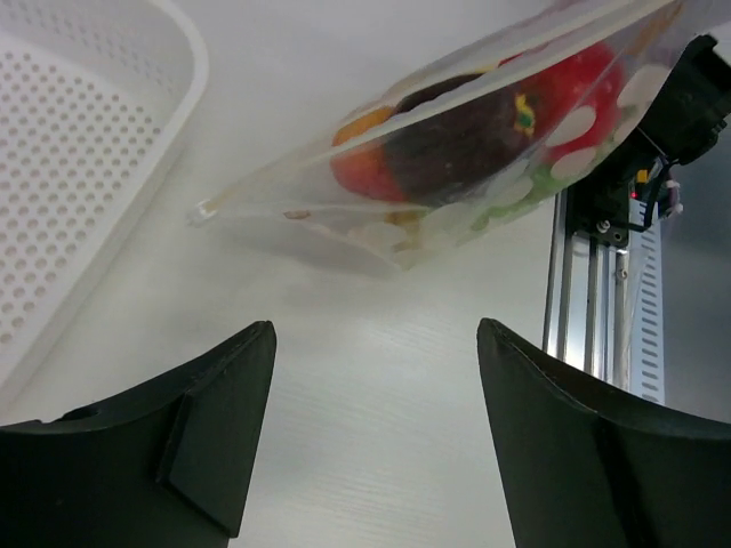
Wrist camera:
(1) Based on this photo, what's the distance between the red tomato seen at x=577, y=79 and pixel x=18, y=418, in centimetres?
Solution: 37.0 cm
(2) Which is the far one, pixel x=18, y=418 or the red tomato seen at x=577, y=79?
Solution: pixel x=18, y=418
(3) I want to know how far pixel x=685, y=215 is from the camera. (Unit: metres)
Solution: 0.520 m
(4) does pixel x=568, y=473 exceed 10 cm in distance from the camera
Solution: no
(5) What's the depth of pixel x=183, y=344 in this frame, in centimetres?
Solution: 32.1 cm
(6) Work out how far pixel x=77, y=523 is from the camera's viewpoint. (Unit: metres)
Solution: 0.058 m
